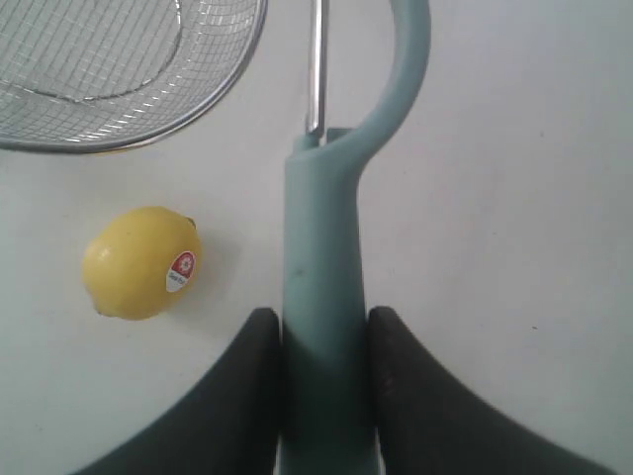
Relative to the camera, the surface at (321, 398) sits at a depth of 10.9 cm.
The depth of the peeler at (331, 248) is 11.7 cm.
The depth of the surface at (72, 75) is 30.3 cm.
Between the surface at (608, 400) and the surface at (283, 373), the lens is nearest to the surface at (283, 373).
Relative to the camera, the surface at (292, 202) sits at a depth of 12.4 cm.
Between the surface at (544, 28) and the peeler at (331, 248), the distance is 36.6 cm.
